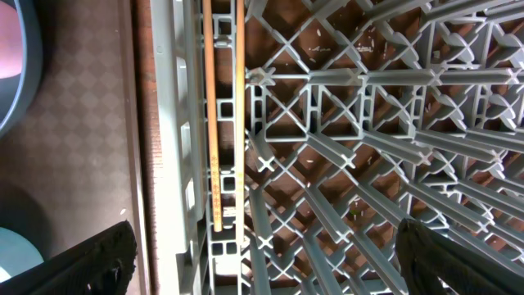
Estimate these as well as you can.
<question>On which side, left or right, of the fingers is the blue plate at [19, 99]?</question>
<answer>I'm going with left.</answer>
<question>What distance along the pointing axis separates the jaws from the blue plate at [19, 99]? Roughly is fine.</question>
<answer>0.10 metres from the fingertips.</answer>
<question>Which direction, up or down in its own view, must the hand go to point right at the blue plate at [19, 99]?</question>
<answer>Up.</answer>
